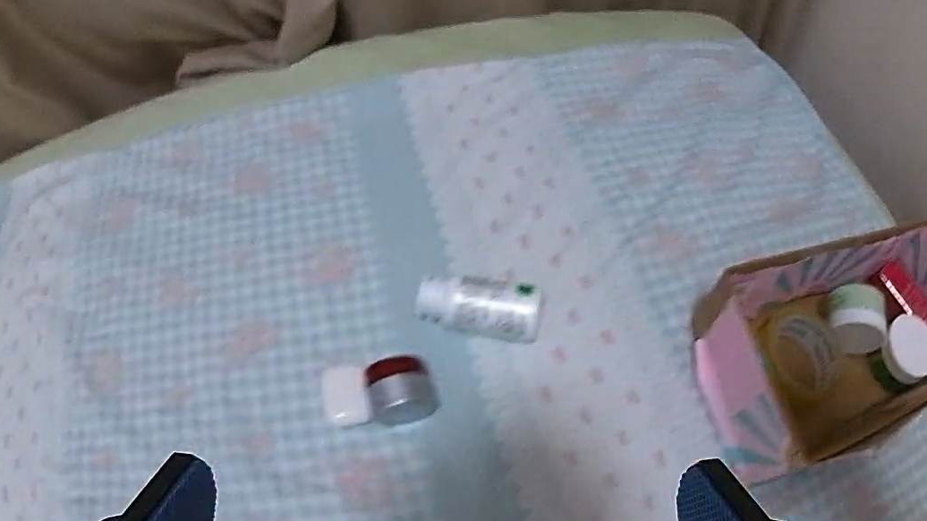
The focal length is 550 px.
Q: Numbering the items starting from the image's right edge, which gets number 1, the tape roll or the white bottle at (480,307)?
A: the tape roll
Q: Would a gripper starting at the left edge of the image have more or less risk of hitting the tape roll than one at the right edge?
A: less
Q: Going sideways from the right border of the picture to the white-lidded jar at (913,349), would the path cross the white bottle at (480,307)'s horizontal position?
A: no
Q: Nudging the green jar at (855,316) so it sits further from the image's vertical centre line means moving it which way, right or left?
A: right
